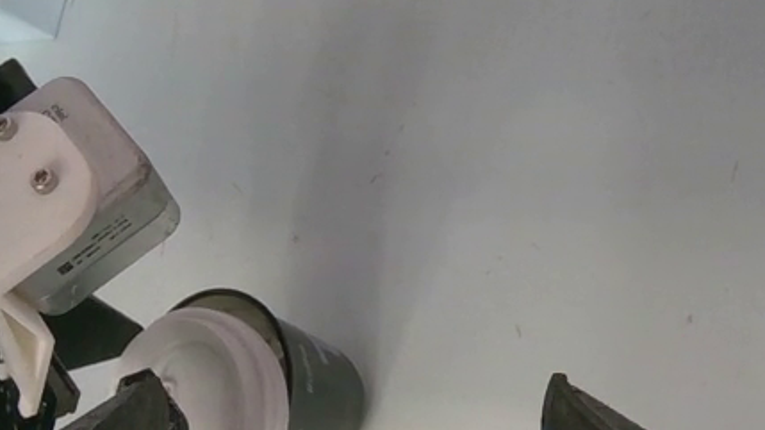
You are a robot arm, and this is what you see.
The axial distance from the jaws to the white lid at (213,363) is 4.0 in.
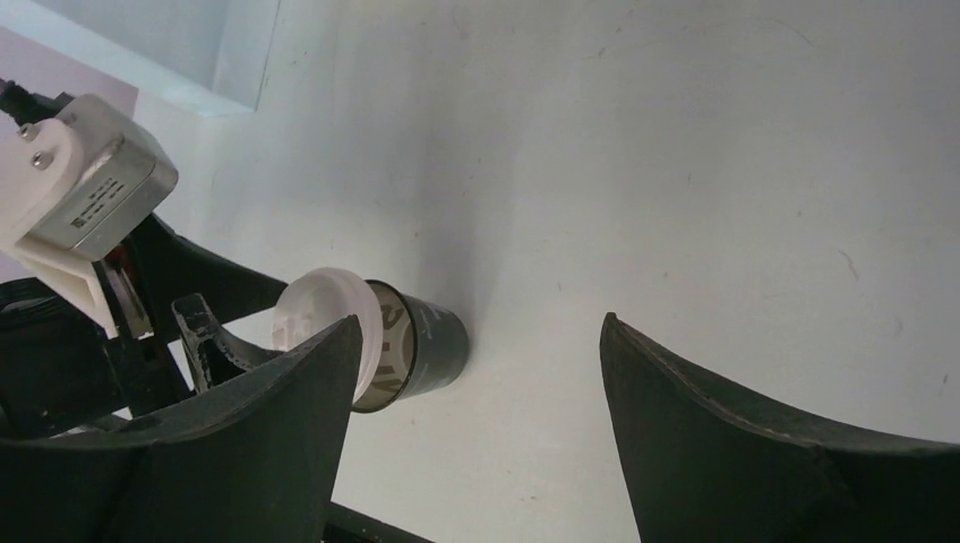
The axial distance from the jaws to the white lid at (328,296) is 3.6 in.
